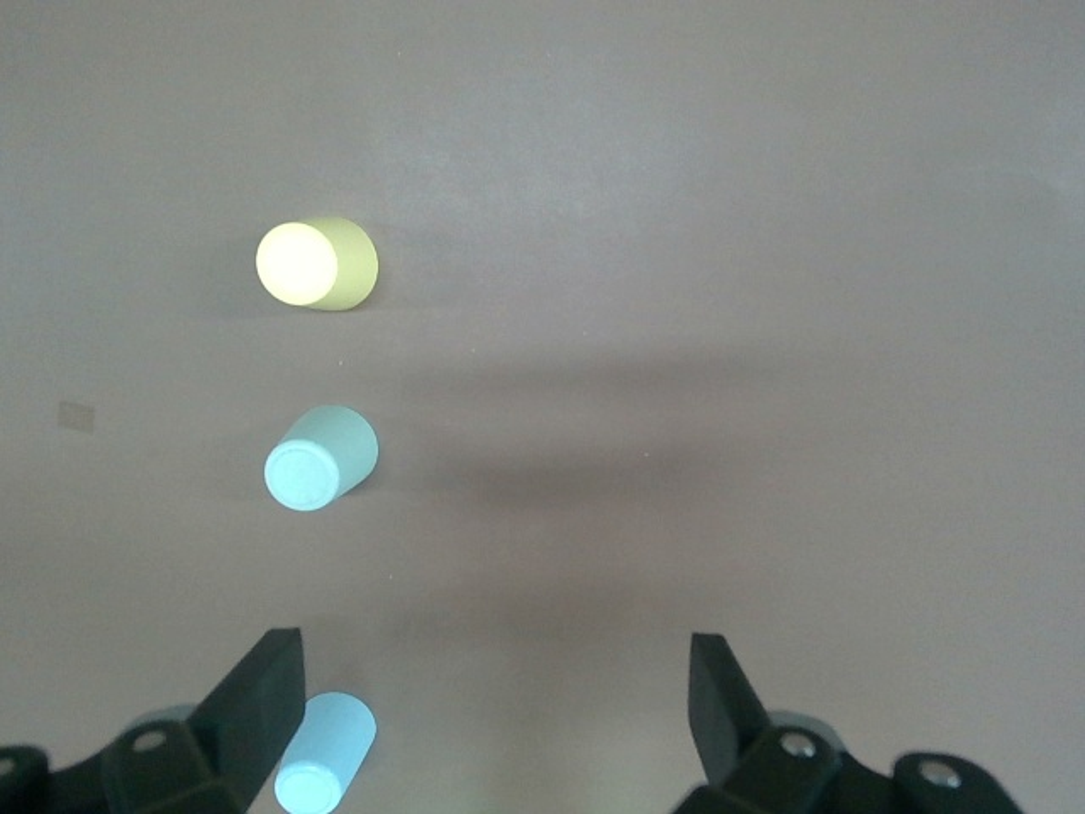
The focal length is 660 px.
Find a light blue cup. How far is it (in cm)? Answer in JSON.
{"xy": [326, 453], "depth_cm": 48.5}
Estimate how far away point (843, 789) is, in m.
0.101
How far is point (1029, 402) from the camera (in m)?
0.562
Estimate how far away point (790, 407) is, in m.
0.562
